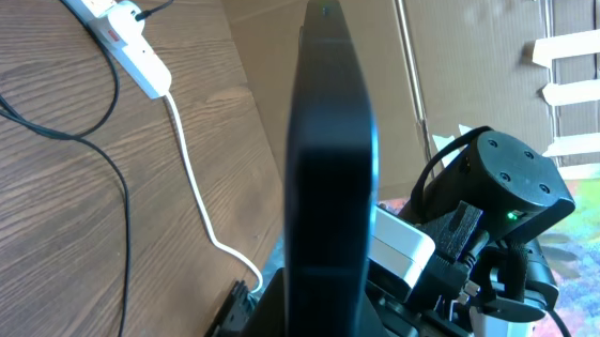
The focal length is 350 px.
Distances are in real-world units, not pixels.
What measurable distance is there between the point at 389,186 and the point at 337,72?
3.308 ft

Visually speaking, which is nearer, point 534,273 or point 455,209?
point 455,209

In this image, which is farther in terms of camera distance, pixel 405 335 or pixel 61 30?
pixel 61 30

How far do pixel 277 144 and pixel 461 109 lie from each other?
1.718ft

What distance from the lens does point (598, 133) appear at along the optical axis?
0.864 metres

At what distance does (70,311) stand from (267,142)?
2.307ft

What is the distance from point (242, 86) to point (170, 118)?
351mm

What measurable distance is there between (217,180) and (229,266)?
0.602 ft

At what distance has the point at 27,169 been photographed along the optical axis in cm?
38.5

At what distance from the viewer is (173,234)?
58.9 cm

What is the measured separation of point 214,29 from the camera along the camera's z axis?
0.856m

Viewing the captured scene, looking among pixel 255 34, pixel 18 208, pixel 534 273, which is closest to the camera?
pixel 534 273

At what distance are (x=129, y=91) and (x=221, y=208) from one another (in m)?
0.301

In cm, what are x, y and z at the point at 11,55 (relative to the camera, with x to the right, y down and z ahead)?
(-33.0, -12.9, 39.0)

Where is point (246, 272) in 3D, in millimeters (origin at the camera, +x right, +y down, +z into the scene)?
(-121, 234, 789)

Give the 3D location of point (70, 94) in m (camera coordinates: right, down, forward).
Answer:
(-0.302, -0.097, 0.450)

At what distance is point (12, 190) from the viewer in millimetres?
368

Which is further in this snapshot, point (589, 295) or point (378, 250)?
point (589, 295)

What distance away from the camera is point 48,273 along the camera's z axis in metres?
0.387

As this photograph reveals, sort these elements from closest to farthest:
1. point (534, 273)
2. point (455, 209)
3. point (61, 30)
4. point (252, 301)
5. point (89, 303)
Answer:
point (455, 209) → point (534, 273) → point (89, 303) → point (61, 30) → point (252, 301)

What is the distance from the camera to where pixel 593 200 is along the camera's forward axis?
0.934 metres

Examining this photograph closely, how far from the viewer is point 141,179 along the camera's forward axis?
543mm

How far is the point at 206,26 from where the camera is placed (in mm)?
824
